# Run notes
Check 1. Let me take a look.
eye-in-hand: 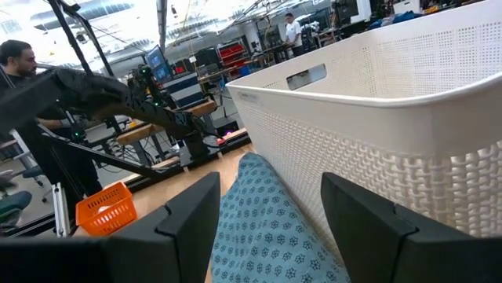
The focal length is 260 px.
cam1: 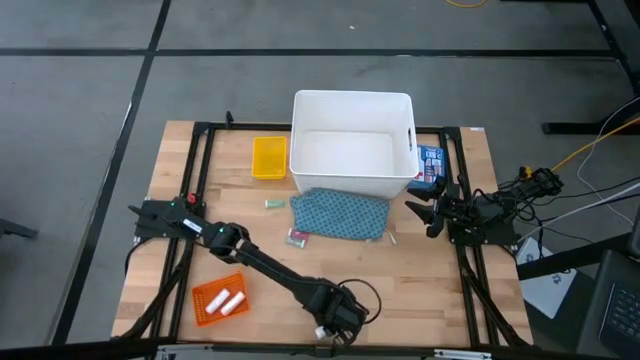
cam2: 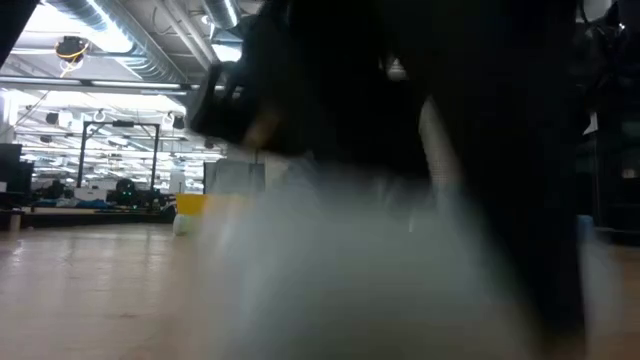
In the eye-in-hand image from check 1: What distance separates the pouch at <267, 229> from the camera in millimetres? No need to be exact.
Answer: 270 mm.
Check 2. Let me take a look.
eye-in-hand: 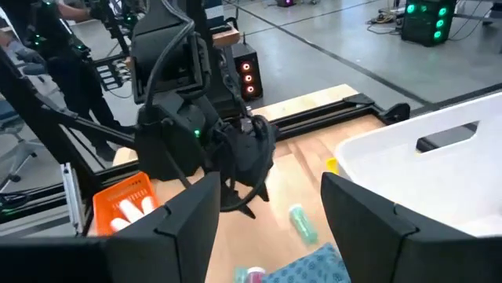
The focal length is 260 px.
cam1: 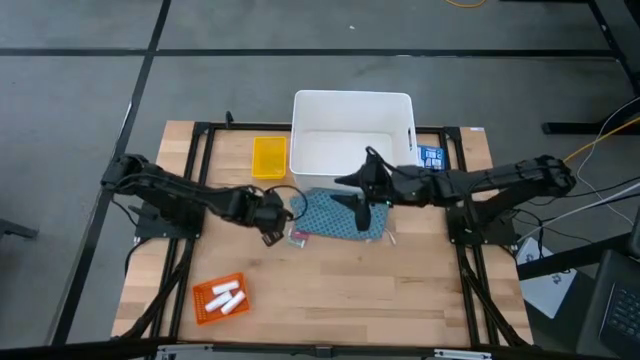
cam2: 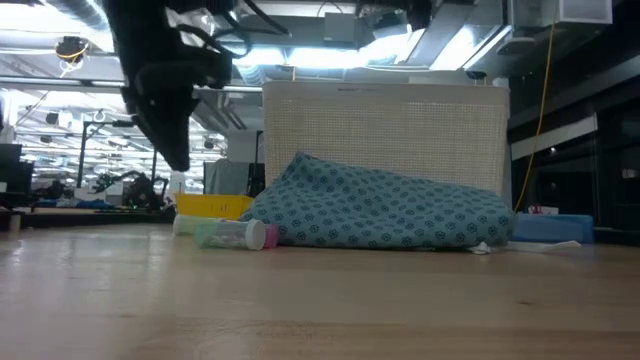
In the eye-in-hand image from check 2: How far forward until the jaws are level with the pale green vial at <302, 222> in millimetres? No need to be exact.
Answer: 266 mm.
